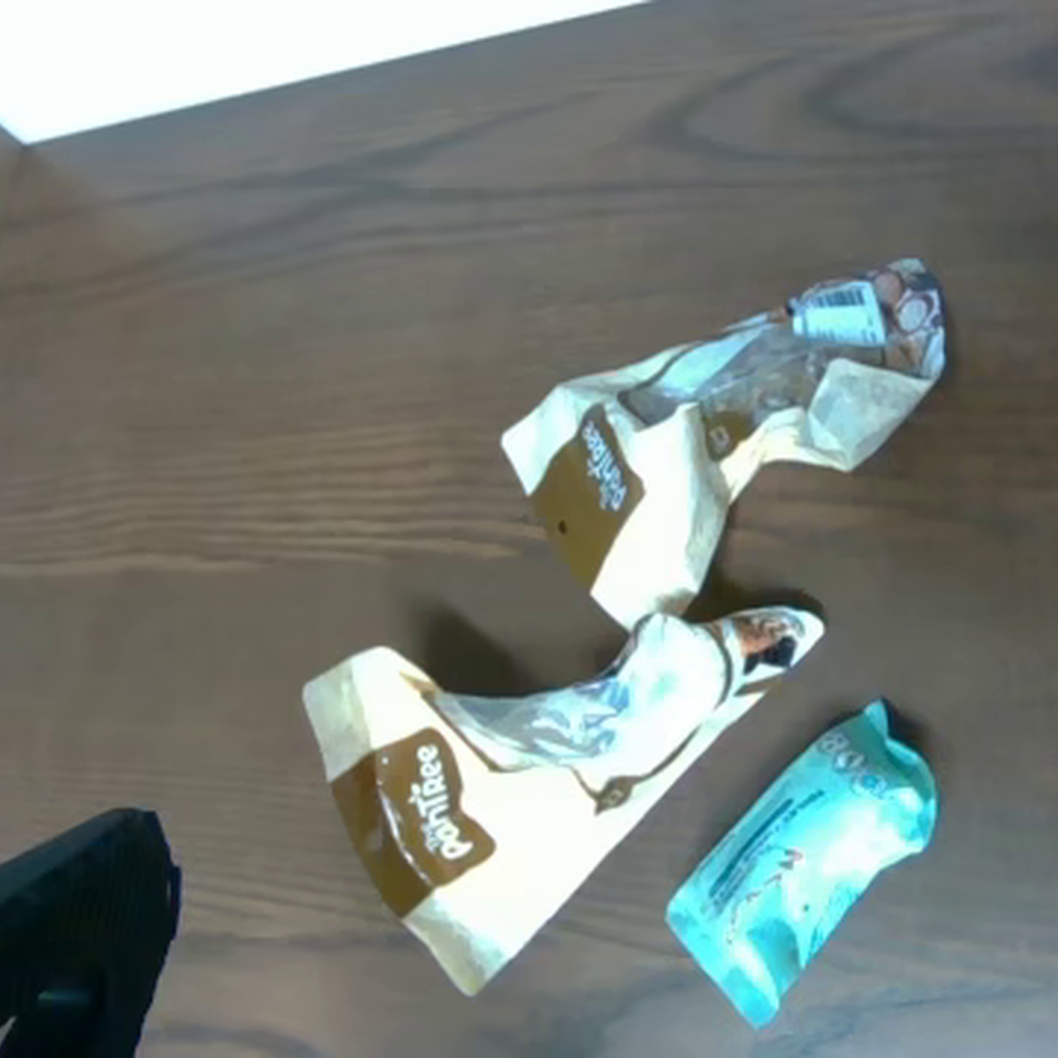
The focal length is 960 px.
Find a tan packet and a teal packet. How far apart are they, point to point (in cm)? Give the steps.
Tan packet: at (639, 451), depth ≈ 41.7 cm
Teal packet: at (841, 818), depth ≈ 35.1 cm
Difference across the image ≈ 15.9 cm
Depth difference = 41.7 − 35.1 = 6.6 cm
Distance = √(difference across the image² + depth difference²) = √(15.9² + 6.6²) = 17.2 cm
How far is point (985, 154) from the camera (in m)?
0.47
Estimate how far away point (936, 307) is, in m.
0.42
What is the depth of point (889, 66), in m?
0.51
